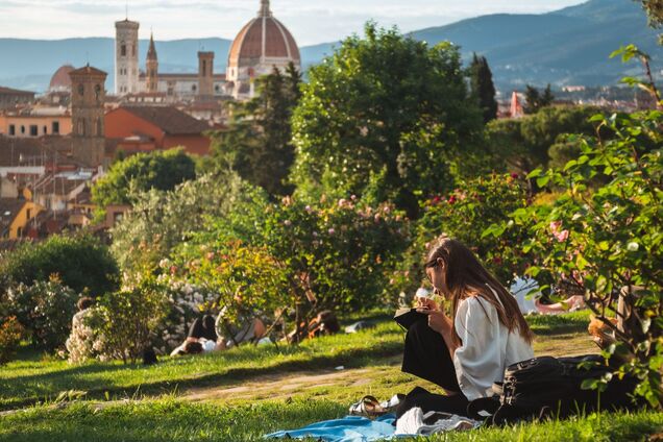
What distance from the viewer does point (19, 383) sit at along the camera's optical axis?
9.91 meters

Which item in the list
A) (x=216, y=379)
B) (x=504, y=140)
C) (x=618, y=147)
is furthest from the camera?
(x=504, y=140)

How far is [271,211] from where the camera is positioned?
12.8 metres

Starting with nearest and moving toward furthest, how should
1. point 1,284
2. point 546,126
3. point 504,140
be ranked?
point 1,284, point 504,140, point 546,126

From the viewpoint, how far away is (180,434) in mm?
5758

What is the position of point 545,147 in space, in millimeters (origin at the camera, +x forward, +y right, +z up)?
(34688, 5925, 2033)

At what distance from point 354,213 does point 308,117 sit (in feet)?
37.6

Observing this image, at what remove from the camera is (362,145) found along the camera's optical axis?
24.2 metres

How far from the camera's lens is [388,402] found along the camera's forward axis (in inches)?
253

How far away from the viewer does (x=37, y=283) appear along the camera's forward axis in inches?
779

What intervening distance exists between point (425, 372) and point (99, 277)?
1872cm

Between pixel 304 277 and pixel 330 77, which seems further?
pixel 330 77

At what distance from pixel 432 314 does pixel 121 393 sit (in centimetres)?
363

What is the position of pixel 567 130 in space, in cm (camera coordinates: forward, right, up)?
(3438, 647, 247)

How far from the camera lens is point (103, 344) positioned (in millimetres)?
12234

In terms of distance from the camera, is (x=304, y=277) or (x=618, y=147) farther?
(x=304, y=277)

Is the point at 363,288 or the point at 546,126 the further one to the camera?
the point at 546,126

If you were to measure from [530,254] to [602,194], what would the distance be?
24.5ft

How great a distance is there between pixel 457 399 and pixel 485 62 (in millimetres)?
44780

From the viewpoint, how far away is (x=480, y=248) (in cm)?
1240

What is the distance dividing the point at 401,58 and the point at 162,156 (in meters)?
46.8

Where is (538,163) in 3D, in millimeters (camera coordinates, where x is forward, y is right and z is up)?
(34688, 5724, 1600)

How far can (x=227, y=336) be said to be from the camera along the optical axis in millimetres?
12391
